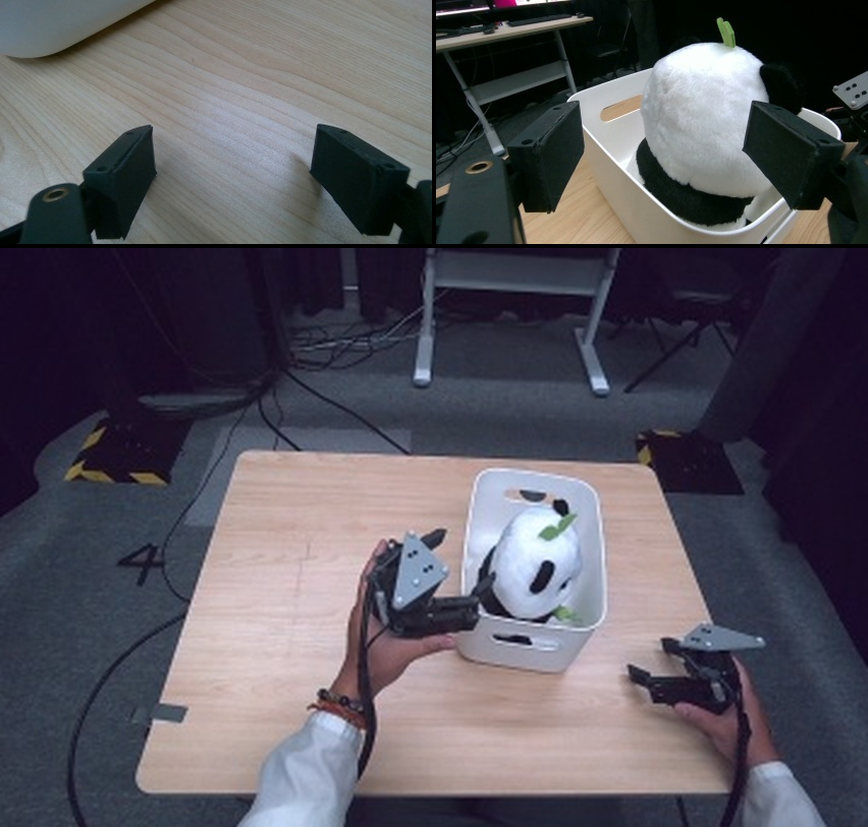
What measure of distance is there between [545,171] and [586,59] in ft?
7.43

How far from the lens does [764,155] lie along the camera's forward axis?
0.09 metres

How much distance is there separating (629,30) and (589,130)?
1.70m

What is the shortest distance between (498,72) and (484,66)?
9.8 centimetres

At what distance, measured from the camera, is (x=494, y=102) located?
1.82m

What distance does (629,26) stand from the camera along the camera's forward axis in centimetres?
183.5

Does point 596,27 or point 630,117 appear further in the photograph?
point 596,27

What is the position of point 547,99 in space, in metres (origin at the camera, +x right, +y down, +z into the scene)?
(-1.011, -0.225, 2.133)

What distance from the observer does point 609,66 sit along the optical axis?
2.34m

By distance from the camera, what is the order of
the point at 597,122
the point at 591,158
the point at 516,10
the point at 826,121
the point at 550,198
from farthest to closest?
the point at 516,10 → the point at 597,122 → the point at 591,158 → the point at 826,121 → the point at 550,198

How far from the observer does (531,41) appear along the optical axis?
5.875 ft

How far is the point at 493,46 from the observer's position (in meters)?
1.64

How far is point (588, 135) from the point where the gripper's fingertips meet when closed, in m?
0.13

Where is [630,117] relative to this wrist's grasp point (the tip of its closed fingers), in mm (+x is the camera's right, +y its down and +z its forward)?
(-41, -3, 254)

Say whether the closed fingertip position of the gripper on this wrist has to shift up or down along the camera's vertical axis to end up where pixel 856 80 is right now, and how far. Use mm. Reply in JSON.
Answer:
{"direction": "up", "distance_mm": 52}

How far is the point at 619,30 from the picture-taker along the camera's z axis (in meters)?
2.24

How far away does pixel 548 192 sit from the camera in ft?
0.24

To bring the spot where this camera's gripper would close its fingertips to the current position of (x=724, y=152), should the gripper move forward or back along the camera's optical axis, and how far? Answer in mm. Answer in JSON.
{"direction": "forward", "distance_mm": 50}

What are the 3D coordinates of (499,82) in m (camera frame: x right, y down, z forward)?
(-1.136, -0.295, 1.636)

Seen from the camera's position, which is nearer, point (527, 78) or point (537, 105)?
point (527, 78)

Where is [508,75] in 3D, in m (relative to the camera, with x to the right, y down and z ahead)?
(-1.086, -0.354, 1.664)

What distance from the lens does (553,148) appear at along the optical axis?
3.00 inches

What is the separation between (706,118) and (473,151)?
1.88 meters

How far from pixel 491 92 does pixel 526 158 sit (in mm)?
1943

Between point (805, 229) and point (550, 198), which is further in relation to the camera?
point (805, 229)

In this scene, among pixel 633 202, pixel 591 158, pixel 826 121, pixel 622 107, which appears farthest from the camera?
pixel 622 107

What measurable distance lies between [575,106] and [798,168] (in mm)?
88
